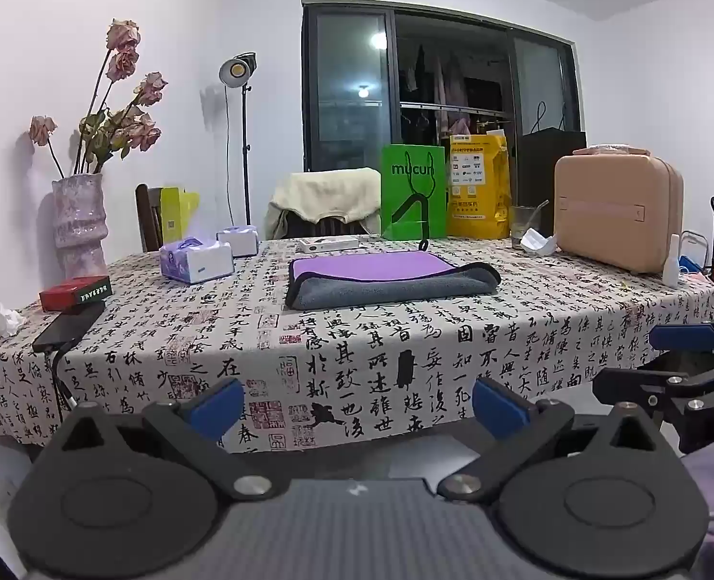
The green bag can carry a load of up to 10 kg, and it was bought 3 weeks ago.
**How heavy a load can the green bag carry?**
The green bag can carry up to 10 kg.

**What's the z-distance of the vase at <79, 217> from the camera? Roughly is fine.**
564 mm

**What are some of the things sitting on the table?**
vase of flowers, tissue packs, phone, purple cloth, green bag, yellow bag, beige case

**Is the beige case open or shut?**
shut

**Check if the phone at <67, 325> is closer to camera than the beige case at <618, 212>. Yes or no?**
yes

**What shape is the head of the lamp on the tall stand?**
The lamp's head is round.

